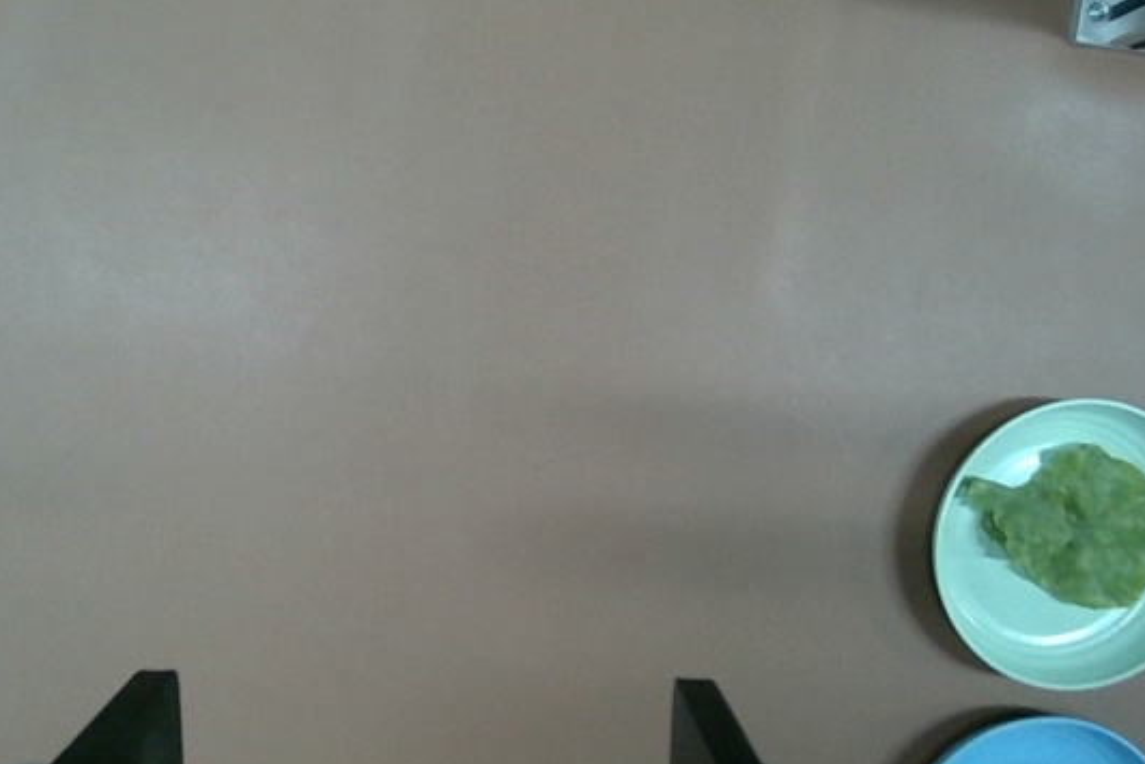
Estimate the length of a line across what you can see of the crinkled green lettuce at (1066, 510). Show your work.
Actual size ≈ 10.0 cm
Edge pixels: (1032, 579), (1098, 448)
Size in pixels = √((1098 − 1032)² + (579 − 448)²) = 147 px
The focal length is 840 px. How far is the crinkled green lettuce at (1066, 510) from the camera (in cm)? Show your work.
Depth = focal length × actual size ÷ size in pixels = 840 × 10.0 ÷ 147 = 57.1 cm
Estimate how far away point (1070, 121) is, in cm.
55.9
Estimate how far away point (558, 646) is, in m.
0.56
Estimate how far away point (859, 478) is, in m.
0.57
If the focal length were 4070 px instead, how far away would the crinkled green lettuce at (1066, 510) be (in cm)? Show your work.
Depth = focal length × actual size ÷ size in pixels = 4070 × 10.0 ÷ 147 = 276.9 cm
